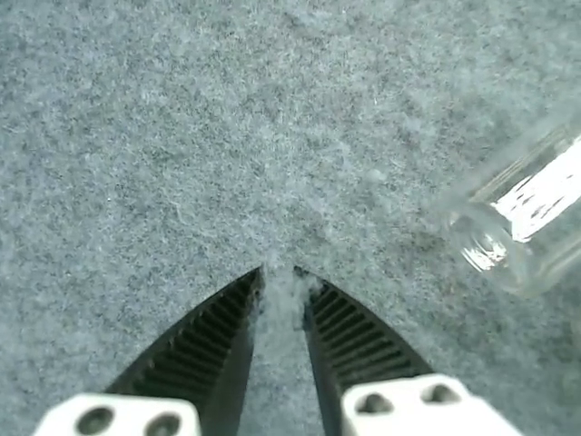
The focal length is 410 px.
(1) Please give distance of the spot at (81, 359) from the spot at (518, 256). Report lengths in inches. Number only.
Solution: 6.3
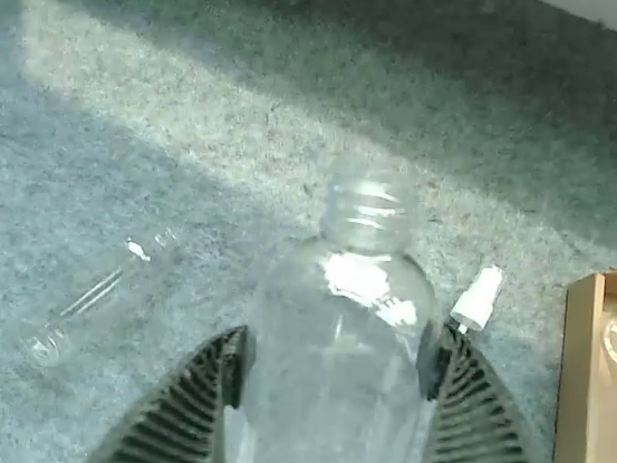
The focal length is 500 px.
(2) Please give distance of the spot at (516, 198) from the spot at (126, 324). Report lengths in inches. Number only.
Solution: 10.9
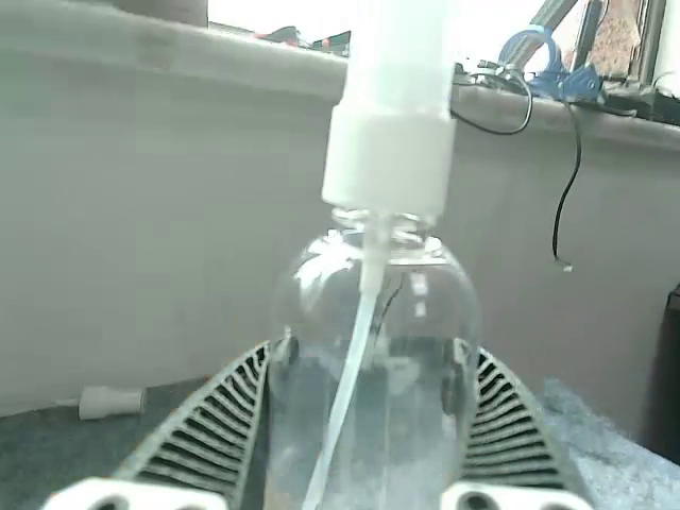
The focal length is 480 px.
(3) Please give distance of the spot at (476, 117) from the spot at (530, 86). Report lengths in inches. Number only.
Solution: 4.3
